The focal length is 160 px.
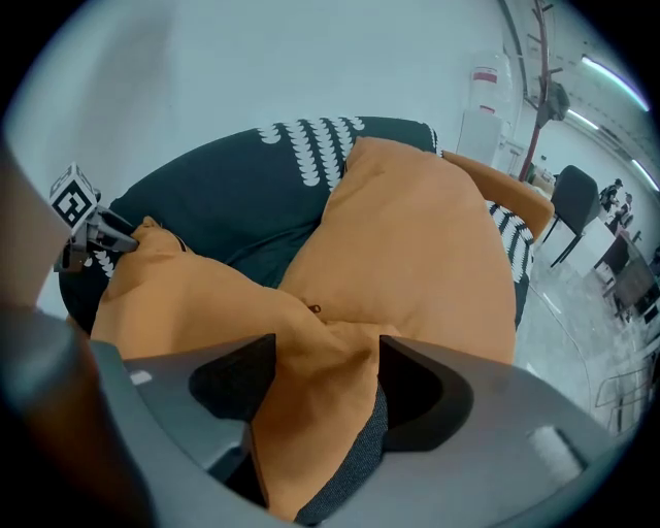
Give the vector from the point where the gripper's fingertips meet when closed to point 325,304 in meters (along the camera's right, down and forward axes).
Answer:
(0.002, -0.006, 0.068)

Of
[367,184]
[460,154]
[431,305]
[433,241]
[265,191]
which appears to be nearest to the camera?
[431,305]

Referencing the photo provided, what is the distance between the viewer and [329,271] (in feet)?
0.623

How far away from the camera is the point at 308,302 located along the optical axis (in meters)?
0.180

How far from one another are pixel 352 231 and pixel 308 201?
9.15 inches

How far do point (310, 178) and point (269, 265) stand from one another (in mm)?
240

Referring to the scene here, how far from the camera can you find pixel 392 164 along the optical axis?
0.913 ft

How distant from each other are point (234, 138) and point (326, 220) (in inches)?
11.51

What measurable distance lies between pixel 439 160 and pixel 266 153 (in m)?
0.394

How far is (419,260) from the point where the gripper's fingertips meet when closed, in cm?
14.8

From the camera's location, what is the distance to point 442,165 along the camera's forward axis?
263mm

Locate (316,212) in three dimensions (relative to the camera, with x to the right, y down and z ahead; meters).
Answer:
(-0.038, -0.137, 0.416)

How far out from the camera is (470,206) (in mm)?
208

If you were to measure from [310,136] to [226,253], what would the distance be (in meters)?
0.361

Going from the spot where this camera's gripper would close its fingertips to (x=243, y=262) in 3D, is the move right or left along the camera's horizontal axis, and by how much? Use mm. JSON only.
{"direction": "left", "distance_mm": 204}

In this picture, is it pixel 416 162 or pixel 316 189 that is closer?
pixel 416 162

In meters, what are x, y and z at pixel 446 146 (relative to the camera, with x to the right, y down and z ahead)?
(0.723, -0.724, 0.705)

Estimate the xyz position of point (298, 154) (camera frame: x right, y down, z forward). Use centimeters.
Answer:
(-7.6, -26.5, 33.2)

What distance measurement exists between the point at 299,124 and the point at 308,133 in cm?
3.5

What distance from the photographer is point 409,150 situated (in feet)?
0.980

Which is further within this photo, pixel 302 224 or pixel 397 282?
pixel 302 224

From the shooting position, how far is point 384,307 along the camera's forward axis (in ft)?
0.531

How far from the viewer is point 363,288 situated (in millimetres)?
173

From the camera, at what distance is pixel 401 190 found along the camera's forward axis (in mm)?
229

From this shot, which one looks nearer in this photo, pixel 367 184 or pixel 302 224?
pixel 367 184

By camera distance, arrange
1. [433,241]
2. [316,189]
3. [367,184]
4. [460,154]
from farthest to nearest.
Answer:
1. [460,154]
2. [316,189]
3. [367,184]
4. [433,241]
